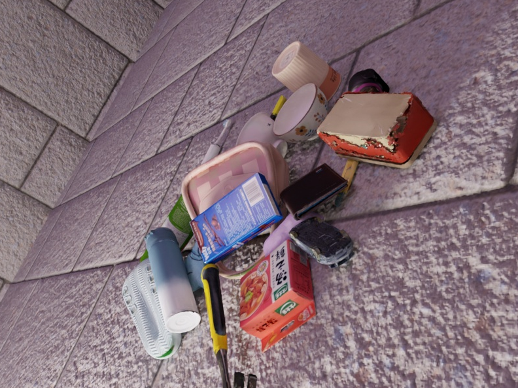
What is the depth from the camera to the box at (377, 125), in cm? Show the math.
Edges: (325, 117), (431, 136)
Real size across the line of sight ≈ 15.5 cm
Size in pixels = √((431 - 325)² + (136 - 117)²) = 108 px
Focal length ≈ 600 px
Depth = focal length × real size / size in pixels = 600 × 15.5 / 108 = 86.1 cm
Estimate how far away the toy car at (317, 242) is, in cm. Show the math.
Edges: (299, 223), (347, 261)
Real size across the line of sight ≈ 8.7 cm
Size in pixels = √((347 - 299)² + (261 - 223)²) = 61 px
Depth = focal length × real size / size in pixels = 600 × 8.7 / 61 = 85.6 cm
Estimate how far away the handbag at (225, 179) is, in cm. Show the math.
Edges: (189, 172), (242, 276)
Real size across the line of sight ≈ 20.4 cm
Size in pixels = √((242 - 189)² + (276 - 172)²) = 117 px
Depth = focal length × real size / size in pixels = 600 × 20.4 / 117 = 104.6 cm
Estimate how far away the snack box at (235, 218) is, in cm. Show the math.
Edges: (197, 243), (272, 192)
Real size across the line of sight ≈ 15.1 cm
Size in pixels = √((272 - 197)² + (243 - 192)²) = 91 px
Depth = focal length × real size / size in pixels = 600 × 15.1 / 91 = 99.6 cm
